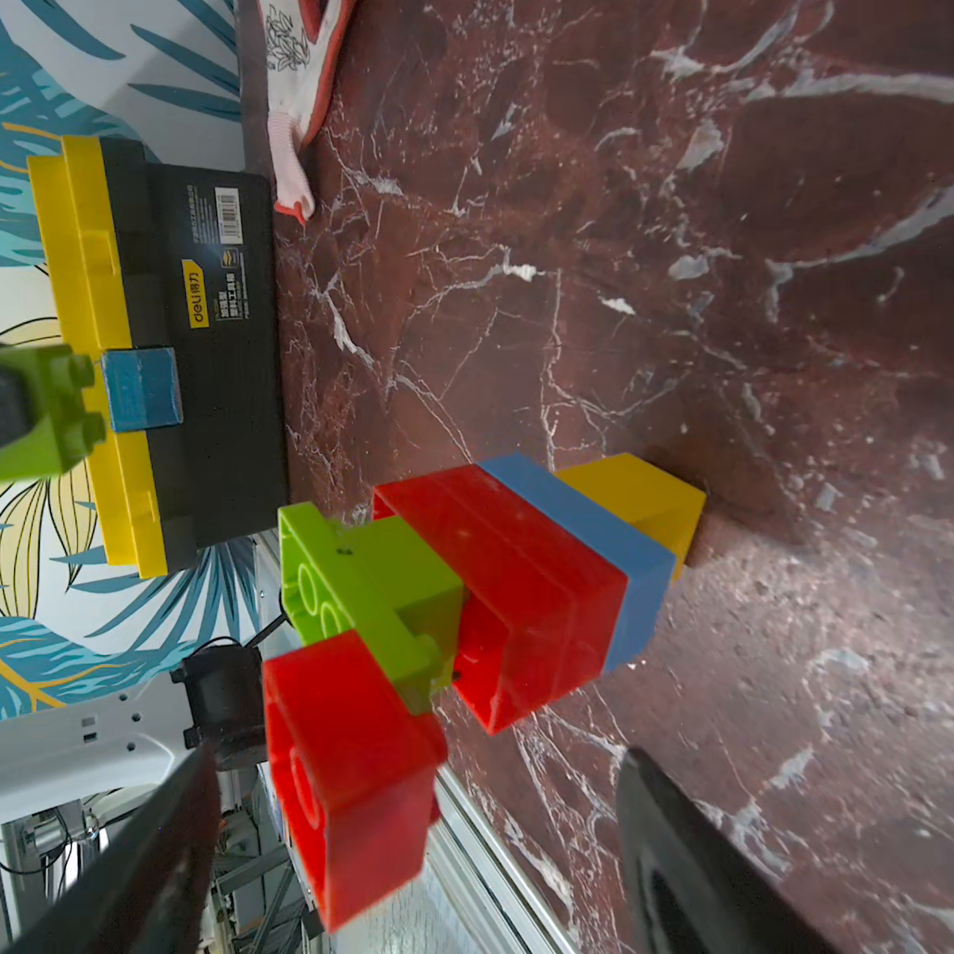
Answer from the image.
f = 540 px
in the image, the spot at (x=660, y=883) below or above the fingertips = below
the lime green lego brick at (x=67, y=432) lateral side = left
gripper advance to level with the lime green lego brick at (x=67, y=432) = 2.6 in
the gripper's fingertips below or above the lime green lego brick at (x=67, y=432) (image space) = below
